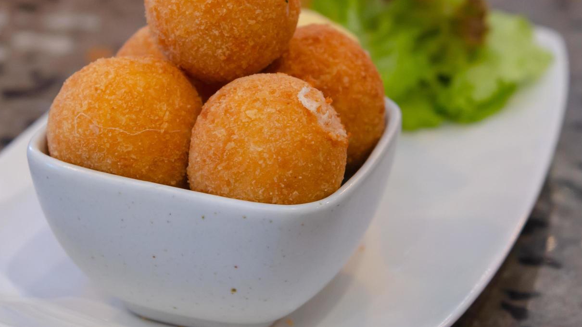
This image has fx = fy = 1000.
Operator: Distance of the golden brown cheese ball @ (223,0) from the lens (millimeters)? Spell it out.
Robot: Two hundred forty-seven millimetres.
